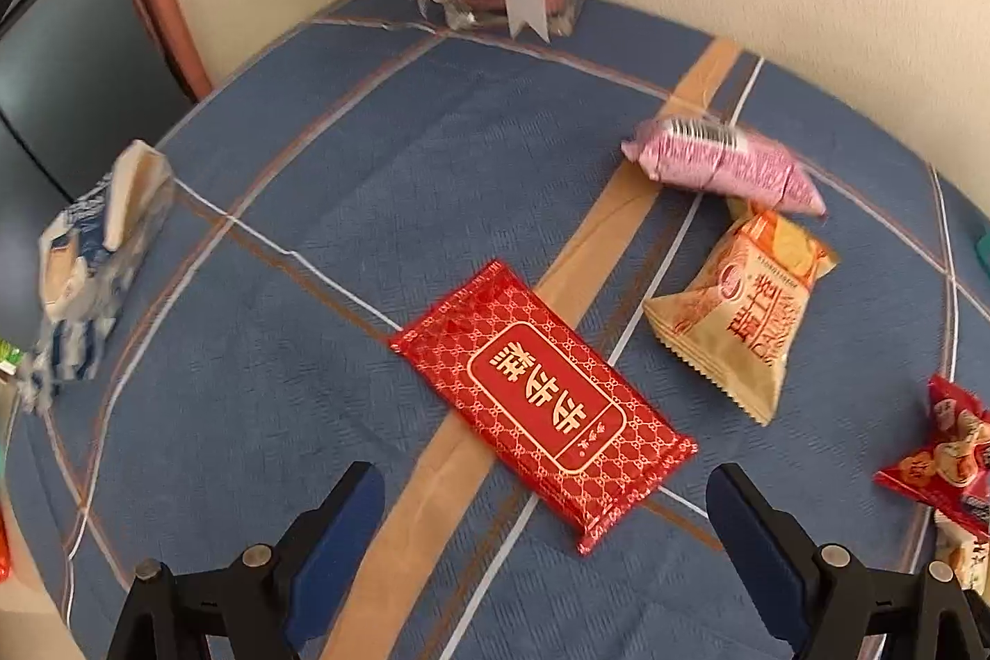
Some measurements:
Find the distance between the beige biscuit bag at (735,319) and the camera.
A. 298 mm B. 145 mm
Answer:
B.
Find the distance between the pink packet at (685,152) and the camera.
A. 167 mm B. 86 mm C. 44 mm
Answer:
A.
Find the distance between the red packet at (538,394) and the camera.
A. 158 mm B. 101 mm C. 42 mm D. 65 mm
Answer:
A.
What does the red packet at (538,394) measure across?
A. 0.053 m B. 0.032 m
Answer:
A.
